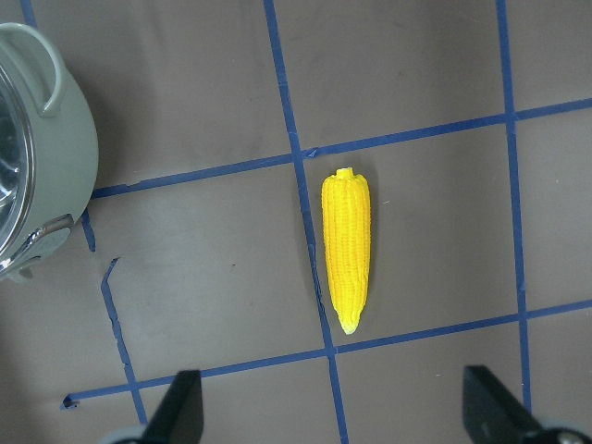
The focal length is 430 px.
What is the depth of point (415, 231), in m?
0.496
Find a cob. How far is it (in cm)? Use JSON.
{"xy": [346, 193], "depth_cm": 44.0}
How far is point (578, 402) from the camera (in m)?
0.553
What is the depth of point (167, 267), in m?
0.495
